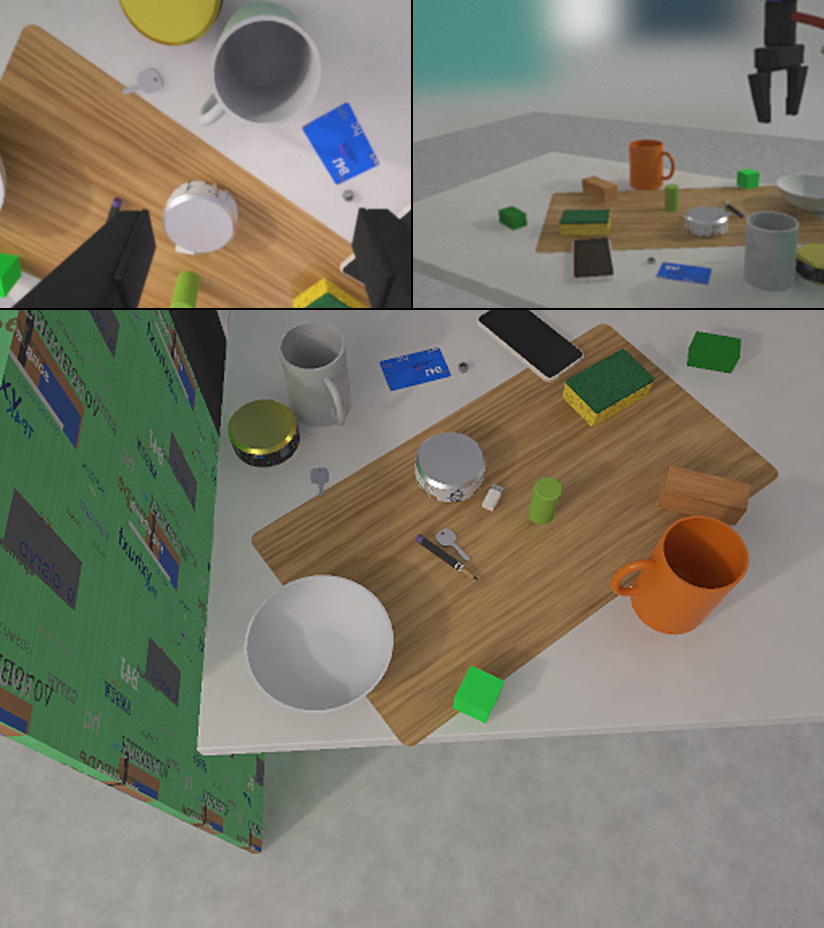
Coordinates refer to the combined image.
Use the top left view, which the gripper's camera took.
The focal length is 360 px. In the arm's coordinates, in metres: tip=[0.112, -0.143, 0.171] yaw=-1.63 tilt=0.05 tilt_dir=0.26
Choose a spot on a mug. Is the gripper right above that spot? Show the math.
Mug: at (262, 68)
Where the gripper would land: (255, 53)
Error right in the image ~ 0.007 m
Error up in the image ~ -0.015 m
Image right, in the arm's axes = (cos(yaw), sin(yaw)) = (cos(-1.63), sin(-1.63)) = (-0.059, -0.998)
Image up, in the arm's axes = (-sin(yaw), cos(yaw)) = (0.998, -0.059)
Move = error right * image right + error up * image up = 0.007 * (-0.059, -0.998) + (-0.015) * (0.998, -0.059) = (-0.015, -0.006) m
New position = tip + move = (0.112, -0.143) + (-0.015, -0.006) = (0.097, -0.149) m
Distance to move = sqrt((-0.015)**2 + (-0.006)**2) = 0.016 m
Lined up (within 0.02 m)? 0.016 < 0.02, so yes
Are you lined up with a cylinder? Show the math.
Cylinder: at (185, 295)
Where the gripper would land: (255, 53)
Error right in the image ~ -0.088 m
Error up in the image ~ -0.289 m
Image right, in the arm's axes = (cos(yaw), sin(yaw)) = (cos(-1.63), sin(-1.63)) = (-0.059, -0.998)
Image up, in the arm's axes = (-sin(yaw), cos(yaw)) = (0.998, -0.059)
Move = error right * image right + error up * image up = -0.088 * (-0.059, -0.998) + (-0.289) * (0.998, -0.059) = (-0.283, 0.105) m
New position = tip + move = (0.112, -0.143) + (-0.283, 0.105) = (-0.171, -0.038) m
Distance to move = sqrt((-0.283)**2 + 0.105**2) = 0.302 m
Lined up (within 0.02 m)? 0.302 >= 0.02, so no
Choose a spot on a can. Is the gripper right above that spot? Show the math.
Can: at (170, 0)
Where the gripper would land: (255, 53)
Error right in the image ~ -0.068 m
Error up in the image ~ 0.048 m
Image right, in the arm's axes = (cos(yaw), sin(yaw)) = (cos(-1.63), sin(-1.63)) = (-0.059, -0.998)
Image up, in the arm's axes = (-sin(yaw), cos(yaw)) = (0.998, -0.059)
Move = error right * image right + error up * image up = -0.068 * (-0.059, -0.998) + 0.048 * (0.998, -0.059) = (0.052, 0.065) m
New position = tip + move = (0.112, -0.143) + (0.052, 0.065) = (0.164, -0.078) m
Distance to move = sqrt(0.052**2 + 0.065**2) = 0.083 m
Lined up (within 0.02 m)? 0.083 >= 0.02, so no
